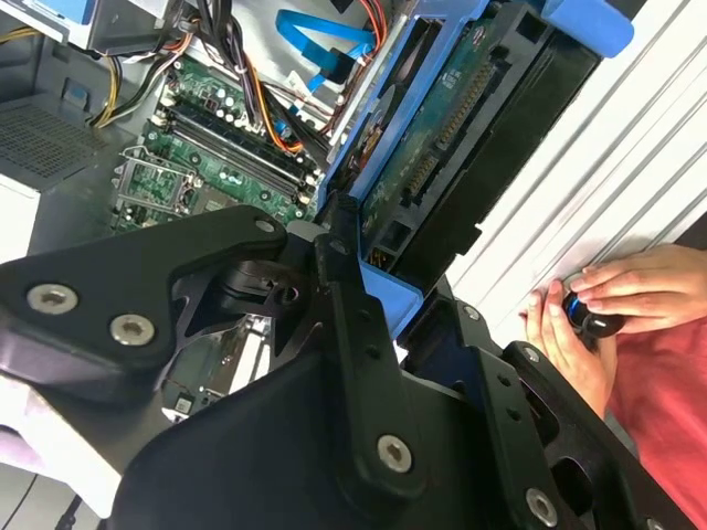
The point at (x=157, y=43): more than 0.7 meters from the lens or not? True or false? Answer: False.
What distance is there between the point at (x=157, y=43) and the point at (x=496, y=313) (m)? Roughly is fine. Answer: Estimated: 0.45 meters.
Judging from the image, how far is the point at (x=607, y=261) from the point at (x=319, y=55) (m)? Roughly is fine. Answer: Close to 0.43 meters.
